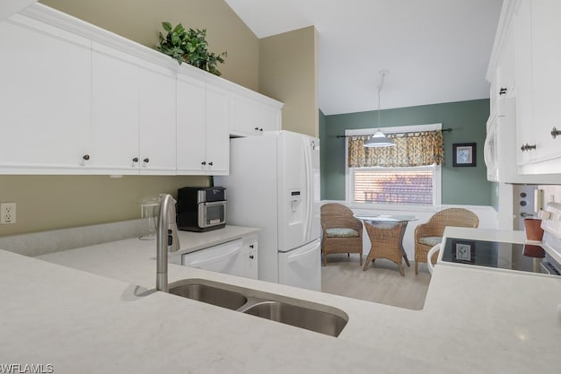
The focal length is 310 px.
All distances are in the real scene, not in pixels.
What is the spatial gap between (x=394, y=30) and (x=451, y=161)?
2.44 meters

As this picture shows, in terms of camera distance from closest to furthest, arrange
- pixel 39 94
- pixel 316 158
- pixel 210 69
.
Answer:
1. pixel 39 94
2. pixel 210 69
3. pixel 316 158

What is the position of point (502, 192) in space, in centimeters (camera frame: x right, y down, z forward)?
(247, 6, 353)

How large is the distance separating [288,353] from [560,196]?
2.27 metres

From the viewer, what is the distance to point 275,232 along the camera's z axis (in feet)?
9.00

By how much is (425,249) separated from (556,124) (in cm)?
349

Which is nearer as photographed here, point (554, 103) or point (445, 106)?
point (554, 103)

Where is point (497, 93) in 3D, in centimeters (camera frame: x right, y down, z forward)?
(169, -73, 247)

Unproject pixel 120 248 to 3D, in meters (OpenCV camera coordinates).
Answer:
(-1.00, 0.39, 1.96)

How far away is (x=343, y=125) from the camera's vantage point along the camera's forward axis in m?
5.61

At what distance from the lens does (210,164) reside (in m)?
2.70

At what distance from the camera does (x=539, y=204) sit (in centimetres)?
248

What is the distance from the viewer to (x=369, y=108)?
5.27 m

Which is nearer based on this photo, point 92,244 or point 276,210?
point 92,244

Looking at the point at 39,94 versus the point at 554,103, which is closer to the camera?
the point at 554,103

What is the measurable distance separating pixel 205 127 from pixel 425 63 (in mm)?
2839

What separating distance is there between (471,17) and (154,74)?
2.95 m

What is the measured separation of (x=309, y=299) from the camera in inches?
43.0

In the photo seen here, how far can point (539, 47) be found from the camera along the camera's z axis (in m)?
1.22

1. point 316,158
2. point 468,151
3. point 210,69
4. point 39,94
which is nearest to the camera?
point 39,94

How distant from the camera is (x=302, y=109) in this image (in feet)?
11.7

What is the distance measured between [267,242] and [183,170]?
0.95 meters

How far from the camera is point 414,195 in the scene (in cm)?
511
